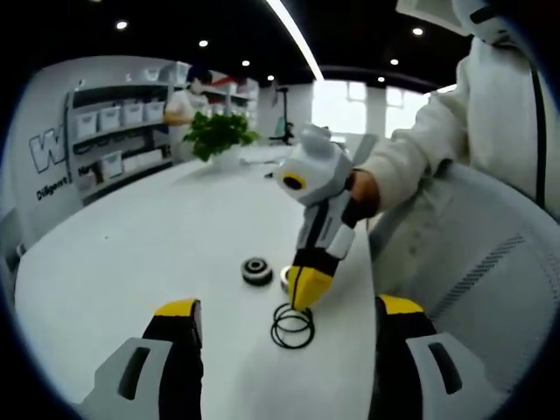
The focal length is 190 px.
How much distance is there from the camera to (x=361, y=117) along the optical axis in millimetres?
4396

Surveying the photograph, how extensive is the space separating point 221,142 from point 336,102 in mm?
4973

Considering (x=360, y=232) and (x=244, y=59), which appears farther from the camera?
(x=244, y=59)

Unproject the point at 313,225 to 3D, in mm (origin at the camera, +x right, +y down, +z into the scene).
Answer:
(35, 13, 226)

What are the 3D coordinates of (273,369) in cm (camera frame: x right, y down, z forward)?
(-1.1, 14.8, 13.3)

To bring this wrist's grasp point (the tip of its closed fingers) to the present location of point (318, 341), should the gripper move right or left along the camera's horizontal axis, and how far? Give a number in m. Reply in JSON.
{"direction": "right", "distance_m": 0.032}

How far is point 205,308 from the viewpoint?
19.7 centimetres

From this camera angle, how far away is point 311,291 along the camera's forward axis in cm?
17.2

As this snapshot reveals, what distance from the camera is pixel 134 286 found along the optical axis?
20.6cm

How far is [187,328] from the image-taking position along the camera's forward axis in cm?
6.7

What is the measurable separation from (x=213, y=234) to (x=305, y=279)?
24.6 centimetres

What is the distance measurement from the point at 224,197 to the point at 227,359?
0.47 m

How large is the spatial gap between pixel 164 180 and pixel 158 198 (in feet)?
1.01

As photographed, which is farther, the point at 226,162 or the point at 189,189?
the point at 226,162

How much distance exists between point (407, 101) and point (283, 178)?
5.91m

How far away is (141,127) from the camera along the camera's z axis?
1570mm

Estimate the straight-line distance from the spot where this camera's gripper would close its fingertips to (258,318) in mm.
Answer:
102

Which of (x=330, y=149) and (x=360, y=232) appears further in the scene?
(x=360, y=232)

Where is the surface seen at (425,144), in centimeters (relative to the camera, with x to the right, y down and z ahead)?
(21.8, -10.9, 21.3)

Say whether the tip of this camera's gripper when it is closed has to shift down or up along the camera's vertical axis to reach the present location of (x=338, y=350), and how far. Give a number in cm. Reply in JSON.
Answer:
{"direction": "down", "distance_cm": 8.1}

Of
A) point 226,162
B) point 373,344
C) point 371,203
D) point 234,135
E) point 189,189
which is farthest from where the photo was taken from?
point 226,162

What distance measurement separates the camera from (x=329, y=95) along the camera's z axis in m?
4.42

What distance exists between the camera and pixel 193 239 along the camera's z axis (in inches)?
13.26

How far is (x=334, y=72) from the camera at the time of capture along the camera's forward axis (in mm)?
4021

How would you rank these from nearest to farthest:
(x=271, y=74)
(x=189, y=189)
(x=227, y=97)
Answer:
(x=189, y=189) → (x=227, y=97) → (x=271, y=74)

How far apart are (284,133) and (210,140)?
4.919 ft

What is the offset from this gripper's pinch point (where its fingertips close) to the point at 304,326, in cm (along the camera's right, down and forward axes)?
(1.7, 6.6, 6.5)
